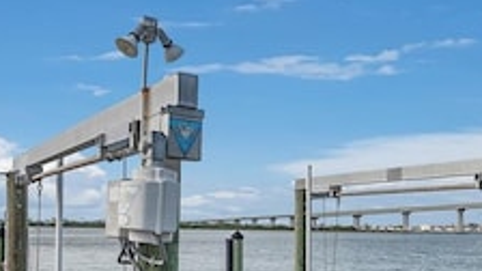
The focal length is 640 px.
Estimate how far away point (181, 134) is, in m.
4.172
